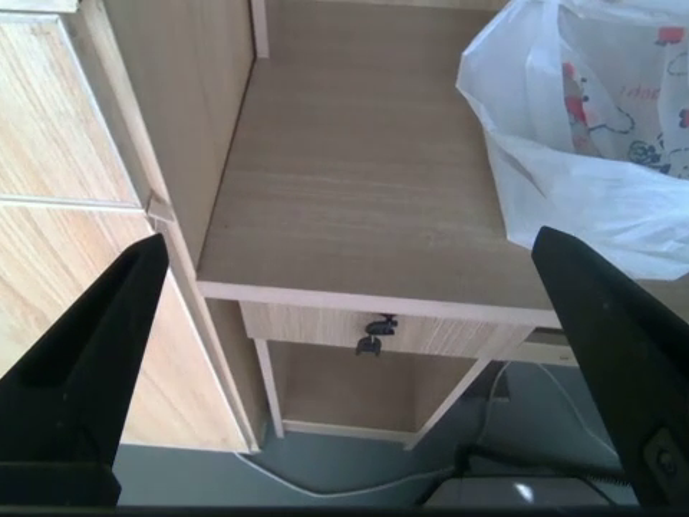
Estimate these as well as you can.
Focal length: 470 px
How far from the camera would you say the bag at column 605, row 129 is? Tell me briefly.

From the lens, the bag at column 605, row 129 is about 53.6 centimeters away.

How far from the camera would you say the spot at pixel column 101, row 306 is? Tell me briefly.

From the lens, the spot at pixel column 101, row 306 is about 9.6 centimeters away.

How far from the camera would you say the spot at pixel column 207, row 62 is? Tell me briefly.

From the lens, the spot at pixel column 207, row 62 is about 38.8 centimeters away.

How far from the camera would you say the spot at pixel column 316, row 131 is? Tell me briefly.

From the lens, the spot at pixel column 316, row 131 is about 50.9 centimeters away.

